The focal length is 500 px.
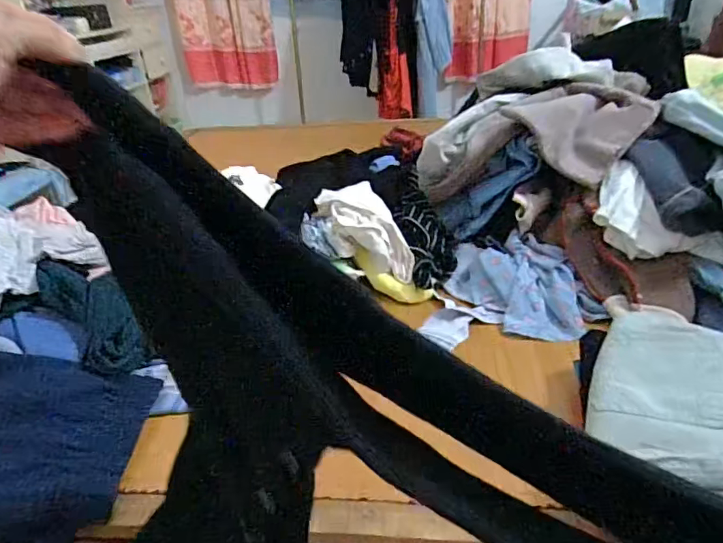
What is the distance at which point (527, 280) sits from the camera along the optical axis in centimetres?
84.7

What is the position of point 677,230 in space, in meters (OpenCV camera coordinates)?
(0.488, -0.064, 0.774)

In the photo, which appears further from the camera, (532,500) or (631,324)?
(631,324)

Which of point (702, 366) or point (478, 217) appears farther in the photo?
point (478, 217)

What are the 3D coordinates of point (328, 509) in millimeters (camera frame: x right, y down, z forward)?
(-35, 252, 530)

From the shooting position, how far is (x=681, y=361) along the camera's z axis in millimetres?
553

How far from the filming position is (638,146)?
2.692 feet

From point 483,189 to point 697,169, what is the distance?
0.36 metres

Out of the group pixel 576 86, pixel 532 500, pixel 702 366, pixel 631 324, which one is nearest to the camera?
pixel 532 500

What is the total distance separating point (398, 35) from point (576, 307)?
232.1 centimetres

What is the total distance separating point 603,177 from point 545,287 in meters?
0.21

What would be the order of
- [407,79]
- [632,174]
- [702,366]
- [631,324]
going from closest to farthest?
1. [702,366]
2. [631,324]
3. [632,174]
4. [407,79]

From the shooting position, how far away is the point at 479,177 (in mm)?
954

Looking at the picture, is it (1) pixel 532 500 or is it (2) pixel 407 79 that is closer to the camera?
(1) pixel 532 500

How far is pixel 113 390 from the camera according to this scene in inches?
26.71

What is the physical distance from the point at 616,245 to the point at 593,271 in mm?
55

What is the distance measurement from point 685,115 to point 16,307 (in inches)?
43.47

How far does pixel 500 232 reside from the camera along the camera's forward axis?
937mm

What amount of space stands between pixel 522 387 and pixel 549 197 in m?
0.38

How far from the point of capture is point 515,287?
83.9 cm

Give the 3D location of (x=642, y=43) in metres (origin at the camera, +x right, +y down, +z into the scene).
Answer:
(0.521, -0.423, 0.927)

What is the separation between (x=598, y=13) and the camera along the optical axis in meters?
2.32

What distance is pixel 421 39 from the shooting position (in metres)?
2.65
